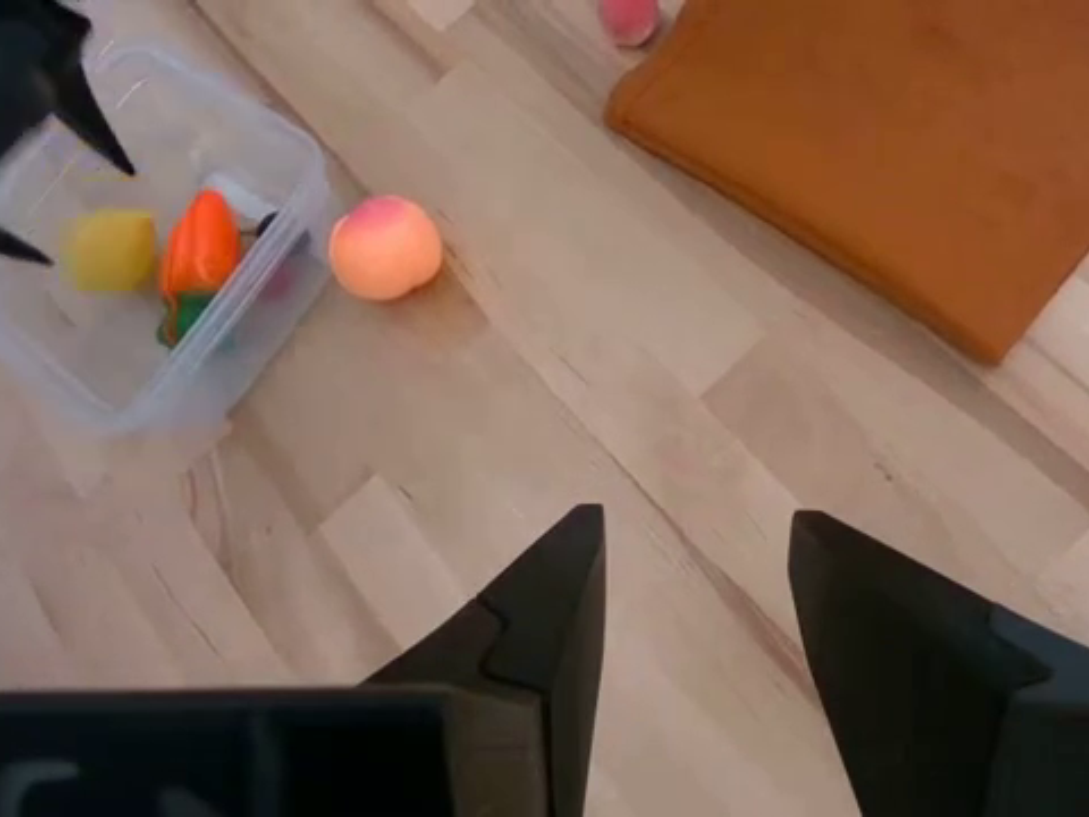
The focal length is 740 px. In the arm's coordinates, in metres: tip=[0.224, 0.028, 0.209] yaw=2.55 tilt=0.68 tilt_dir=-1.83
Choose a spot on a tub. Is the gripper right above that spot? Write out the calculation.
Tub: at (53, 373)
Where the gripper would land: (777, 596)
Gap right in the picture ≈ -0.326 m
Gap up in the picture ≈ 0.103 m
Picture right, in the arm's axes = (cos(yaw), sin(yaw)) = (cos(2.55), sin(2.55)) = (-0.830, 0.558)
Picture up, in the arm's axes = (-sin(yaw), cos(yaw)) = (-0.558, -0.830)
Move = gap right × picture right + gap up × picture up = -0.326 × (-0.830, 0.558) + 0.103 × (-0.558, -0.830) = (0.213, -0.267) m
Target = tip + move = (0.224, 0.028) + (0.213, -0.267) = (0.437, -0.239) m
Length of the move = √(0.213² + (-0.267)²) = 0.342 m
Lined up (within 0.02 m)? 0.342 ≥ 0.02, so no
